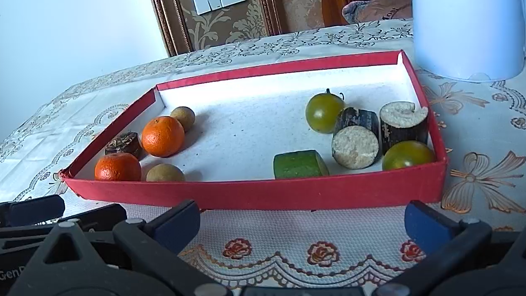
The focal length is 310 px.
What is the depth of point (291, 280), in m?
0.154
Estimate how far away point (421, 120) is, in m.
0.198
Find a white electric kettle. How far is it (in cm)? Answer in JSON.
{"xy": [472, 10], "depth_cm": 27.7}
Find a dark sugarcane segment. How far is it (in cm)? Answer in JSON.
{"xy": [403, 123], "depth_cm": 20.2}
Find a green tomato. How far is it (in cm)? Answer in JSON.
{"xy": [322, 112], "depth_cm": 25.2}
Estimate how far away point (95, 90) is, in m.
0.590
